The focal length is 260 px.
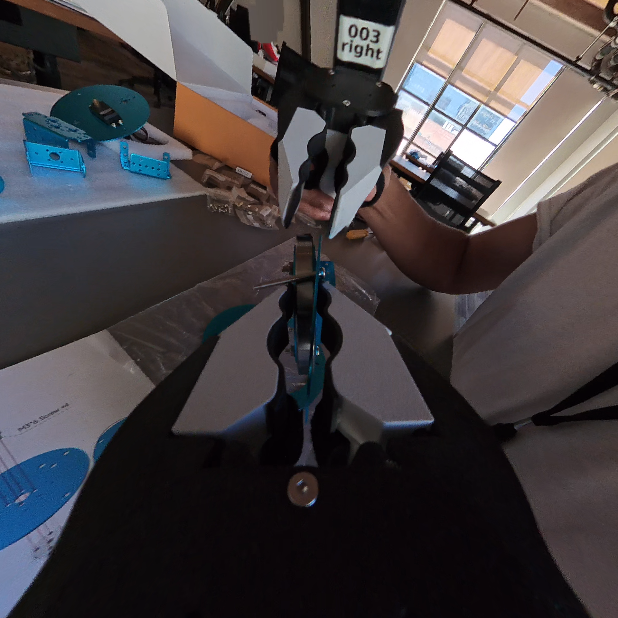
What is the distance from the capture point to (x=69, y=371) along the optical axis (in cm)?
16.6

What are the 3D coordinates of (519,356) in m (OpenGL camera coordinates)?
(0.215, -0.049, -0.265)

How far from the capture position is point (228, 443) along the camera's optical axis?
0.204 feet

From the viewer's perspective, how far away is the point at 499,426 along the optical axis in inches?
9.73

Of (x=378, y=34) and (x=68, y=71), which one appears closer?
(x=378, y=34)

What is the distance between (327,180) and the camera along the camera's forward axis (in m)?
0.237

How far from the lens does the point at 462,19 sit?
14.227 ft

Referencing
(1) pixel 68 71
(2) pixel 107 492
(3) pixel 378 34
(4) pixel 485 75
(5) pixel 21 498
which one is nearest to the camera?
(2) pixel 107 492

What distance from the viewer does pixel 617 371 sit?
19.3 cm

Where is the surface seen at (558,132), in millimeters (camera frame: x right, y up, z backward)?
(4230, 2992, -4394)

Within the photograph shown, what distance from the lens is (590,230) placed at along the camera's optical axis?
0.264 m

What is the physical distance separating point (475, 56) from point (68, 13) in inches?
244.45

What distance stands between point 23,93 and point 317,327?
0.544 metres

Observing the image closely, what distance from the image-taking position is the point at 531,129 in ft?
14.874

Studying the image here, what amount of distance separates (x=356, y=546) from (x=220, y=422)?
0.129 ft

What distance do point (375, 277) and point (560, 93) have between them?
6446 mm

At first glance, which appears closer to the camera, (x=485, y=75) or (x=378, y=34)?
(x=378, y=34)
